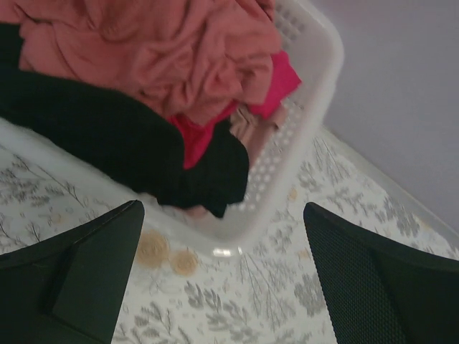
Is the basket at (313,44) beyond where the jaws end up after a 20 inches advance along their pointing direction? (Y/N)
N
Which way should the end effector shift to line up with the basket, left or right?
right
